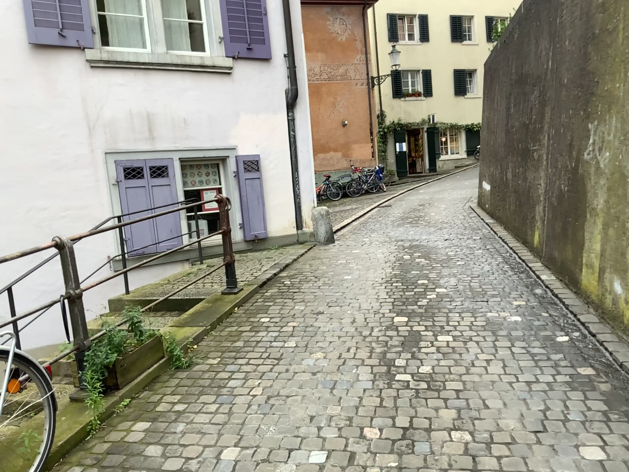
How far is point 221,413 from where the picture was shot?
2.81 meters

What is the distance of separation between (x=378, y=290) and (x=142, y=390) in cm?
241

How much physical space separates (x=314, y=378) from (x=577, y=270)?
2541 mm

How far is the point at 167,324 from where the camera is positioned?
3881mm

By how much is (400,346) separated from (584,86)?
2.74 m

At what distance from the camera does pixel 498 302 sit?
4215 mm

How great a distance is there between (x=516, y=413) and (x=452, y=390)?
365 millimetres

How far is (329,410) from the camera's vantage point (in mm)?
2742

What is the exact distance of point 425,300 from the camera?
4.42 m

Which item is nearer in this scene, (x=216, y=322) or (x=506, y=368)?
(x=506, y=368)

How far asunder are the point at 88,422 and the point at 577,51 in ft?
15.5

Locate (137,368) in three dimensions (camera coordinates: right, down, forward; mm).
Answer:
(-1069, 825, 3227)

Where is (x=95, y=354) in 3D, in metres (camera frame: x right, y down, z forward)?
(-1.21, 0.67, 2.95)

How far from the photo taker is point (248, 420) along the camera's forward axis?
2711mm

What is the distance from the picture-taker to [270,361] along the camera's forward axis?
3.43 m

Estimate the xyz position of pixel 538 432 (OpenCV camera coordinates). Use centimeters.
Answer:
(106, 91, 239)

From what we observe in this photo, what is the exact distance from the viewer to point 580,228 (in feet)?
14.0

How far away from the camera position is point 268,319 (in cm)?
425

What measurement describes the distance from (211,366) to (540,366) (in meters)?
2.04
